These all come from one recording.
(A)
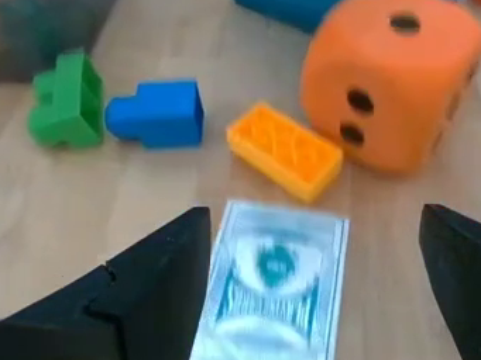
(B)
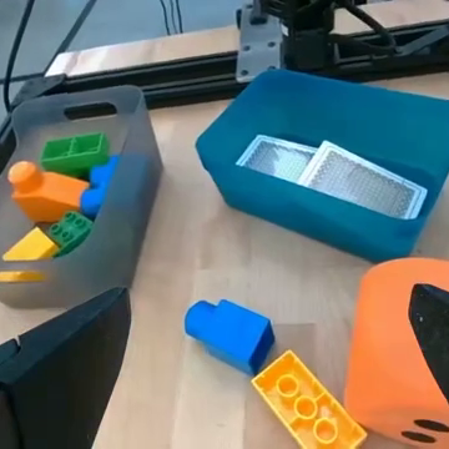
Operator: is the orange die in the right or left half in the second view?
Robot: right
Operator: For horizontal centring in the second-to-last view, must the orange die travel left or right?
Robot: left
